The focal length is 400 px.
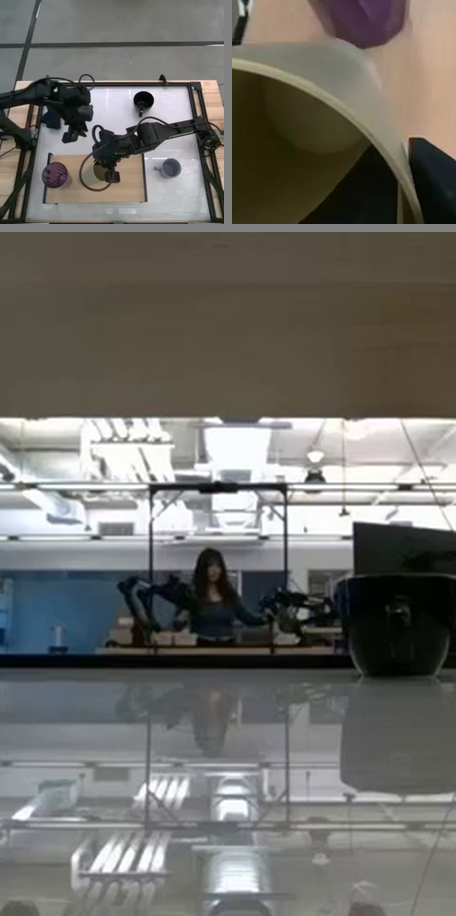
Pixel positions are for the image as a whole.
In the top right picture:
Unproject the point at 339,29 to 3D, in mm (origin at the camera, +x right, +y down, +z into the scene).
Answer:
(-2, -53, 256)

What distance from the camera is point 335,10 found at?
23.9 centimetres

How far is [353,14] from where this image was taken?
9.51 inches

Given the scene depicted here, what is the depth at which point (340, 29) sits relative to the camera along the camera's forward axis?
0.256 meters

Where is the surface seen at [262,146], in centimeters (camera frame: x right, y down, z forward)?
(-3.2, 1.3, 16.3)

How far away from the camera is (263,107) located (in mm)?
163

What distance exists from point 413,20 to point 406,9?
0.42 inches

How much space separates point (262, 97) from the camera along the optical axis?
161mm

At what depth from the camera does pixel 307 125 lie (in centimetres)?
16.4

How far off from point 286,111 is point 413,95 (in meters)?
0.113

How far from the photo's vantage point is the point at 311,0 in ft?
0.797

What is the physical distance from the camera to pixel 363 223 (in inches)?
2.48

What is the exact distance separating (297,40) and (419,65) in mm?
86

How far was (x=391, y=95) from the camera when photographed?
10.07 inches

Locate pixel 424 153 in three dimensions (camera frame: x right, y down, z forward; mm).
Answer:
(19, 10, 95)
